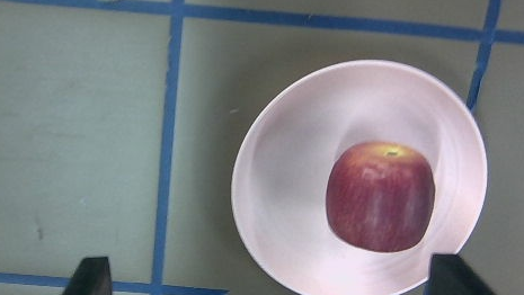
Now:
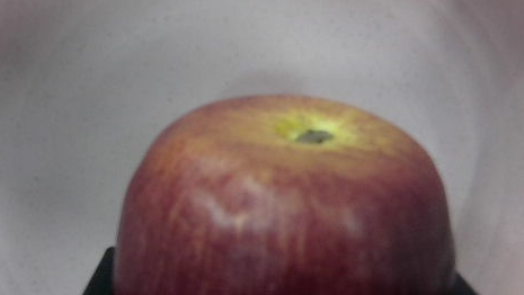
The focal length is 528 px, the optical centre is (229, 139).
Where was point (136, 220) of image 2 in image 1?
[342, 176]
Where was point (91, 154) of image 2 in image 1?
[295, 164]
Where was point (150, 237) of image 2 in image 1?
[349, 180]
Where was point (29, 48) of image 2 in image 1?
[280, 125]
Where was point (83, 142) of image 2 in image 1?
[293, 159]
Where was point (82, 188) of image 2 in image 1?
[291, 177]
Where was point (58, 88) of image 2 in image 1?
[286, 139]
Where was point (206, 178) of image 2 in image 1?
[365, 162]
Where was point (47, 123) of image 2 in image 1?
[280, 152]
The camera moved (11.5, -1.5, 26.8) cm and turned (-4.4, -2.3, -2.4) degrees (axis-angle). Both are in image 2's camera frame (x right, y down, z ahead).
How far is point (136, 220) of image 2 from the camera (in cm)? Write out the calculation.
Same point in image 1: (342, 176)
Lens distortion: small
With the camera's turn undone = (342, 176) rotated by (4.4, 2.3, 2.4) degrees = (363, 141)
Parallax in x = 363 - 136 = 227 px
Pixels from centre = 363 - 229 = 134 px
Depth = (focal length × move right - pixels from centre × move ahead) / parallax = (528 × 11.5 - 134 × 26.8) / 227 = (6072 - 3591.2) / 227 = 2480.8 / 227 = 10.9 cm
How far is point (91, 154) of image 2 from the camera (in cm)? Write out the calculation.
Same point in image 1: (295, 164)
Lens distortion: small
With the camera's turn undone = (295, 164) rotated by (4.4, 2.3, 2.4) degrees = (316, 127)
Parallax in x = 316 - 91 = 225 px
Pixels from centre = 316 - 229 = 87 px
Depth = (focal length × move right - pixels from centre × move ahead) / parallax = (528 × 11.5 - 87 × 26.8) / 225 = (6072 - 2331.6) / 225 = 3740.4 / 225 = 16.6 cm
